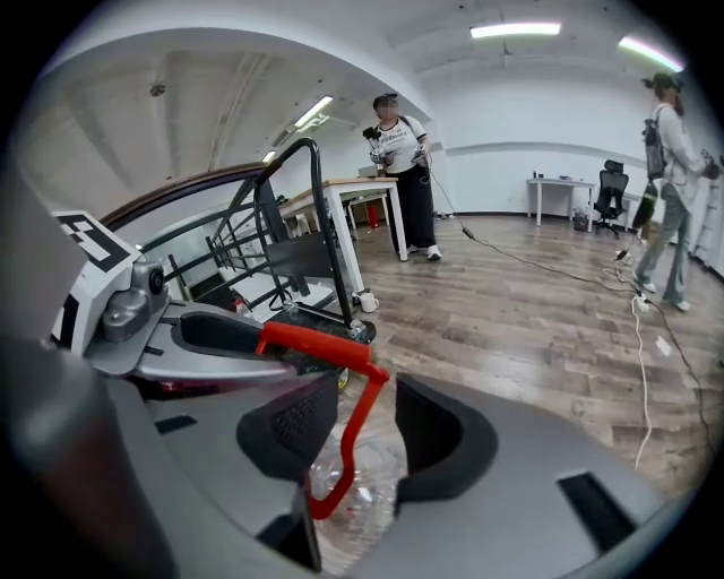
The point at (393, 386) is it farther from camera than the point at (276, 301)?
no
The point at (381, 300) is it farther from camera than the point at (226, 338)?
yes
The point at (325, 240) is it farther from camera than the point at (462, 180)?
no
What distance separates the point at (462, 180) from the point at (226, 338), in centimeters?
around 425.5 centimetres
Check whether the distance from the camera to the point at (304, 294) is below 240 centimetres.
yes
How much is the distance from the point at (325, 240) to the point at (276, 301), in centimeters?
around 99.9 centimetres
